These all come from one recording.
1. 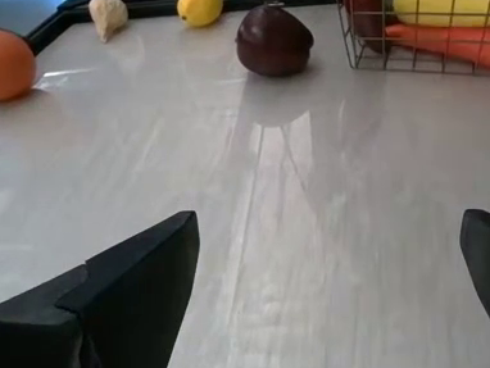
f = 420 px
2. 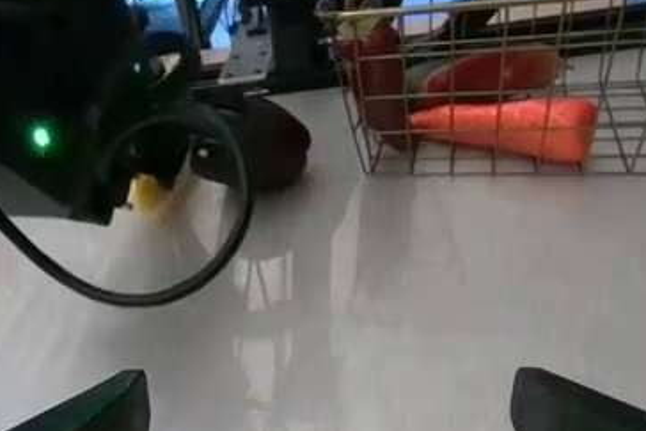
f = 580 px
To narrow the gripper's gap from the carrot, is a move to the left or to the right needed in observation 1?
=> Right
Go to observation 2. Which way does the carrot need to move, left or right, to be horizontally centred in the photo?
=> Left
